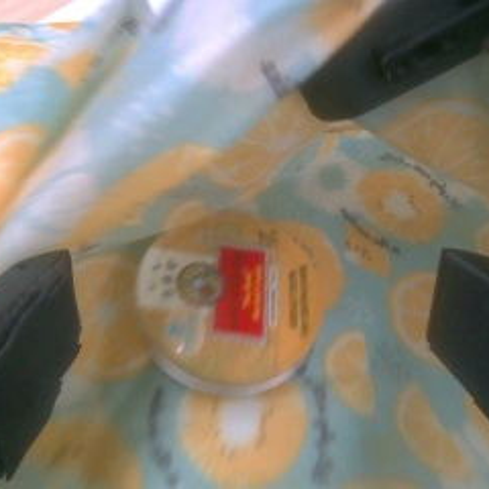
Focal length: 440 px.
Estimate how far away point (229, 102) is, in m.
0.097
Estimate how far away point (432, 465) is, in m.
0.158
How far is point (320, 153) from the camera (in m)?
0.234
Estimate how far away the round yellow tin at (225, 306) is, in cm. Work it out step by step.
Physical span ≈ 6.8 cm
Edges: (150, 336), (313, 273)
Span in pixels = √((313 - 150)² + (336 - 273)²) = 175 px
Distance = focal length × physical span / span in pixels = 440 × 6.8 / 175 = 17.1 cm
